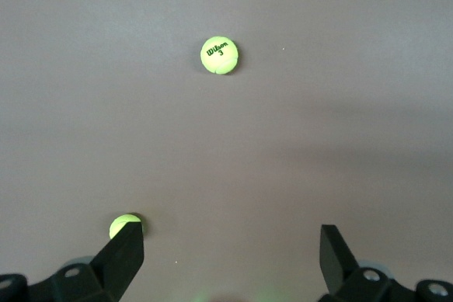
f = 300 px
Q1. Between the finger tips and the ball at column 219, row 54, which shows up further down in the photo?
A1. The finger tips.

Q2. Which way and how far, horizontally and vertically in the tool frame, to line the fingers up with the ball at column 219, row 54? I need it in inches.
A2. Left: 1.9 inches, then up: 6.3 inches.

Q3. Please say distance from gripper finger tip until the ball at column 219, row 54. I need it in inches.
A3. Roughly 16.7 inches.

